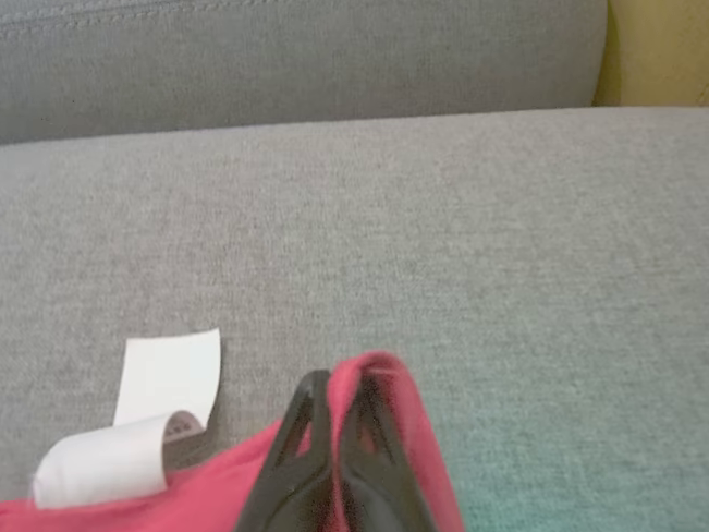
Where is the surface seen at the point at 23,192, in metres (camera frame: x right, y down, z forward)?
(-0.111, -0.025, 0.180)

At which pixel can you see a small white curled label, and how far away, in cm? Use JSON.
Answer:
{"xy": [145, 421], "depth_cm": 11.7}

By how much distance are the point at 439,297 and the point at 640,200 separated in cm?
8.0

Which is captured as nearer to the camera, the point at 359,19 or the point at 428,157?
the point at 428,157

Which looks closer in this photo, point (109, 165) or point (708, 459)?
point (708, 459)

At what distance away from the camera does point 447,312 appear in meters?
0.146

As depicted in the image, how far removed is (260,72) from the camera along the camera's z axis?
1.062ft

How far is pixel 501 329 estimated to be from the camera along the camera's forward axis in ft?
0.468

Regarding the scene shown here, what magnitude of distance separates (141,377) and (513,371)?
94 mm

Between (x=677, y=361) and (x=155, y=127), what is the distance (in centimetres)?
29.7

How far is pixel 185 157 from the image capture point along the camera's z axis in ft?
0.642

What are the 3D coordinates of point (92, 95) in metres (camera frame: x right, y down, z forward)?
(-0.150, -0.097, 0.315)

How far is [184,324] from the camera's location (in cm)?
14.1

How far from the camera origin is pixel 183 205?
0.174 m

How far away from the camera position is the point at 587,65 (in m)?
0.376

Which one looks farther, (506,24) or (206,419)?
(506,24)

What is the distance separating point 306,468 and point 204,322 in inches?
2.98

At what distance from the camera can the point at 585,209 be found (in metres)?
0.175
